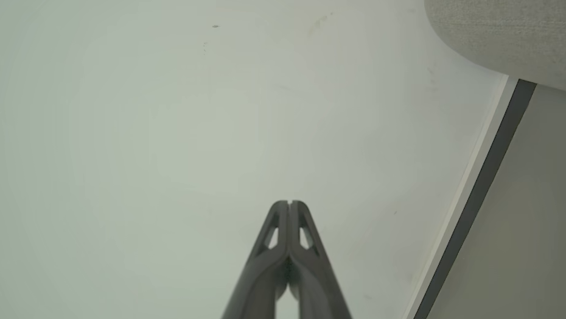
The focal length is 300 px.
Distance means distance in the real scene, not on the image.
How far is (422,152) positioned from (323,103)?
0.228m

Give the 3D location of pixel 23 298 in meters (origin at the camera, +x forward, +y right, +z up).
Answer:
(0.720, -0.671, -0.355)

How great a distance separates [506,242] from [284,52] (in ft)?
1.923

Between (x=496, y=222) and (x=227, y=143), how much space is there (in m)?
0.599

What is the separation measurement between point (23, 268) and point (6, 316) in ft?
0.702

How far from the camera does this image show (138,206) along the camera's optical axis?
631 millimetres

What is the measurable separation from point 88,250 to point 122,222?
0.123m

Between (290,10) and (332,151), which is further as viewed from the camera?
(332,151)

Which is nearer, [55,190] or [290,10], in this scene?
[290,10]

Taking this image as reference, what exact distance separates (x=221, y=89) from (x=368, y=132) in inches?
11.20

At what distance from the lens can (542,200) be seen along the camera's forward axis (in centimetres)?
50.9

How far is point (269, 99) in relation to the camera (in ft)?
1.806

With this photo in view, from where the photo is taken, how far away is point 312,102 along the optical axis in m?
0.552

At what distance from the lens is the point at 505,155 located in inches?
23.96

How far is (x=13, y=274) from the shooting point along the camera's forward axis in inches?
27.09

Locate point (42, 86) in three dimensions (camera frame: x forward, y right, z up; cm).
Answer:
(53.3, -42.3, 12.7)

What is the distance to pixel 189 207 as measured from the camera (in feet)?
2.082

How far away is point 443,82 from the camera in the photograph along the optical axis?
54.1 cm

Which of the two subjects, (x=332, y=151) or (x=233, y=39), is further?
(x=332, y=151)

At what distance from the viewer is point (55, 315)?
0.745 m

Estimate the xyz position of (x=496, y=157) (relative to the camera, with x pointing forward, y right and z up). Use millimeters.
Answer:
(591, 442, 5)
